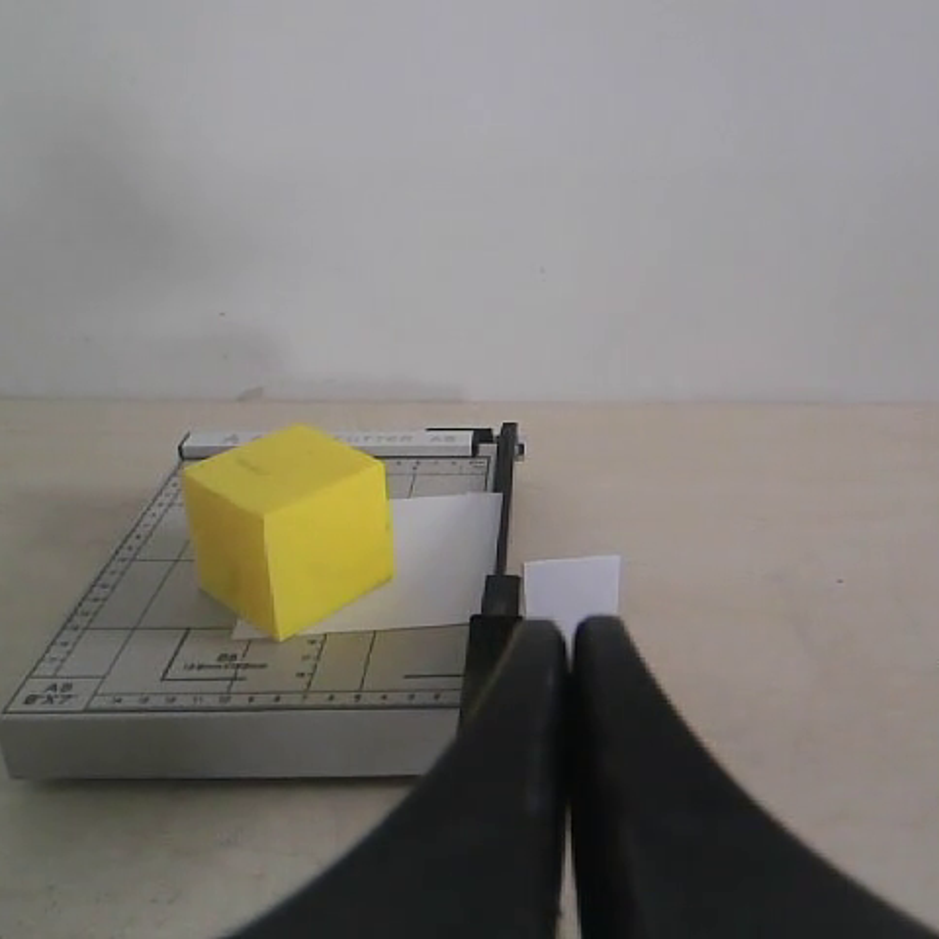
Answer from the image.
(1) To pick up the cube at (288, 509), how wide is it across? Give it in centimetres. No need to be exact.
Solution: It measures about 9 centimetres.
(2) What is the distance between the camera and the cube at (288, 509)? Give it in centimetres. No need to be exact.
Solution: Its depth is about 38 centimetres.
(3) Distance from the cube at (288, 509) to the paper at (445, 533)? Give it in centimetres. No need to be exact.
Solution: ~11 centimetres
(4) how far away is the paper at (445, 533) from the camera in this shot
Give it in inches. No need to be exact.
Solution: Its depth is about 19 inches.
